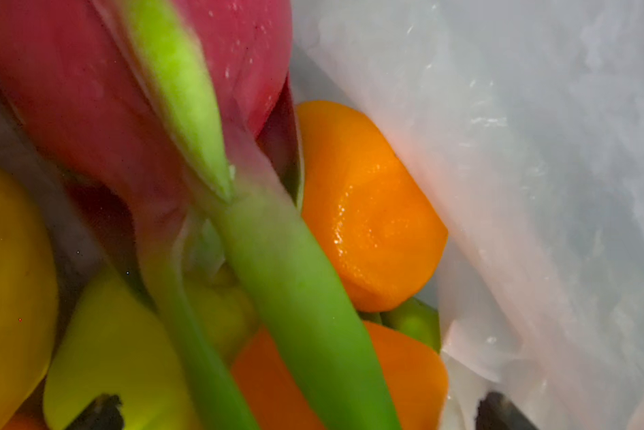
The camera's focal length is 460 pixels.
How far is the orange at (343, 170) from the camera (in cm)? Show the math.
Physical size ≈ 7.0 cm
Edges: (304, 103), (415, 293)
Size in the image = √((415 − 304)² + (293 − 103)²) = 220 px
Depth = focal length × physical size ÷ size in the image = 460 × 7.0 ÷ 220 = 14.6 cm
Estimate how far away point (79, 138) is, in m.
0.10
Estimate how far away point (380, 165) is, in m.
0.14
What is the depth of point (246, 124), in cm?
10.4
